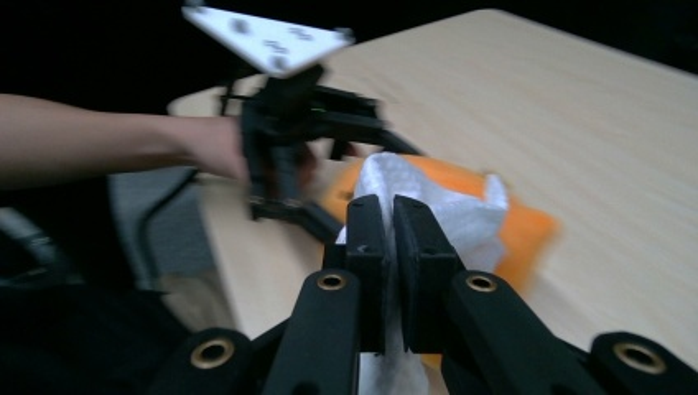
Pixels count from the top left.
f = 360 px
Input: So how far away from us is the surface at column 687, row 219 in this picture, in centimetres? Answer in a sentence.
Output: The distance between the lens and the surface at column 687, row 219 is 29 cm.
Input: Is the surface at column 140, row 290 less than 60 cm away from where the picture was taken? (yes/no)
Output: Yes.
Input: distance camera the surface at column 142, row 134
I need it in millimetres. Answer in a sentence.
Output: The range from the camera to the surface at column 142, row 134 is 303 mm.
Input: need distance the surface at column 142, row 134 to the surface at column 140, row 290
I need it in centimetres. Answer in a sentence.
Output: distance from the surface at column 142, row 134 to the surface at column 140, row 290 is roughly 18 cm
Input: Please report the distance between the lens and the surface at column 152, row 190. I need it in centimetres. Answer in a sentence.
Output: The depth of the surface at column 152, row 190 is 136 cm.
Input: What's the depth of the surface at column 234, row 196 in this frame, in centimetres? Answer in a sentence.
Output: The range from the camera to the surface at column 234, row 196 is 35 cm.
